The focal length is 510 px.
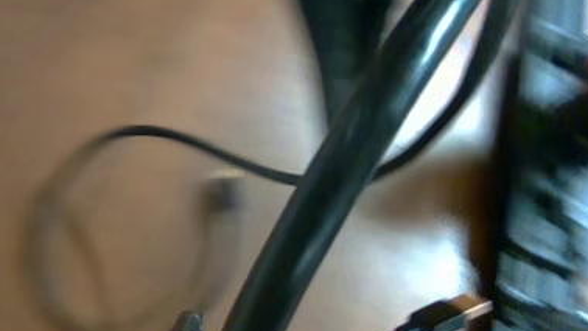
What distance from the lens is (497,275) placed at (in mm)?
370

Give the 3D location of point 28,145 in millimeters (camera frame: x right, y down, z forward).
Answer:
(-167, -13, 298)

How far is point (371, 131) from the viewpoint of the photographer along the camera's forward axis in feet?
0.219

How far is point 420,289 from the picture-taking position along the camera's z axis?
0.360m

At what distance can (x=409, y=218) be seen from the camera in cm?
37.6

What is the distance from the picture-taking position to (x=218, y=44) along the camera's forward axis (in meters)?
0.368

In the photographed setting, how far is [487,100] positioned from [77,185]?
12.95 inches

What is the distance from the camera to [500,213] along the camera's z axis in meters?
0.392

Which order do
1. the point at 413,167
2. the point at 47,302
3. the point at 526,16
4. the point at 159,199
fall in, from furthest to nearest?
the point at 526,16
the point at 413,167
the point at 159,199
the point at 47,302

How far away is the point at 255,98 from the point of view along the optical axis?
14.33 inches

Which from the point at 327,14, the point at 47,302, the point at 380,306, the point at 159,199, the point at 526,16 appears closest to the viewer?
the point at 327,14

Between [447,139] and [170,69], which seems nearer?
[170,69]

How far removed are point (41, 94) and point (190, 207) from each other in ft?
0.405

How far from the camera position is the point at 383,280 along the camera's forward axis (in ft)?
1.158

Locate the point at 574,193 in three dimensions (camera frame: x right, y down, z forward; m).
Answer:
(0.201, 0.020, 0.397)

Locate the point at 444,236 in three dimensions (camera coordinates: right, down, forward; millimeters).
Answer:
(106, 51, 381)

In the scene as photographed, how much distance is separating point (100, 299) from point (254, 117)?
0.160 metres

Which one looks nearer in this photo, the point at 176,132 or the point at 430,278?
the point at 176,132

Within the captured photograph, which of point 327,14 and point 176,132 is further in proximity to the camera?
point 176,132

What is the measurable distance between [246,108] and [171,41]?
73 mm

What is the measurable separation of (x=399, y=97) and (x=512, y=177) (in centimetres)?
35.5

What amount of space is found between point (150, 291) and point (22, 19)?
204 millimetres

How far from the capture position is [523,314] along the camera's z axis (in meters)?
0.355
